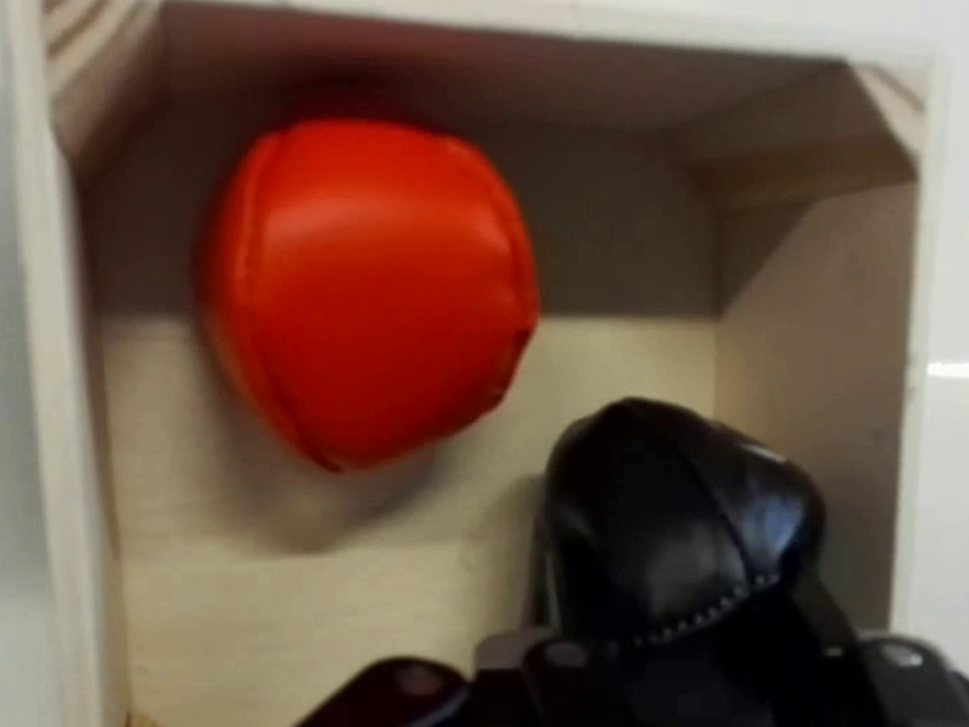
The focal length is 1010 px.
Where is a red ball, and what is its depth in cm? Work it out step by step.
Location: (372, 291)
Edges: (298, 122), (434, 443)
Size in pixels = √((434 - 298)² + (443 - 122)²) = 349 px
Actual size ≈ 5.2 cm
Distance = focal length · actual size / size in pixels = 1010 · 5.2 / 349 = 15.0 cm
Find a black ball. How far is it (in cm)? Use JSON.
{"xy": [673, 518], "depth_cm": 15.5}
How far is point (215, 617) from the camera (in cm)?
19.3
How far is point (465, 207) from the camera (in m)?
0.148
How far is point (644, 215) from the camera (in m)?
0.203
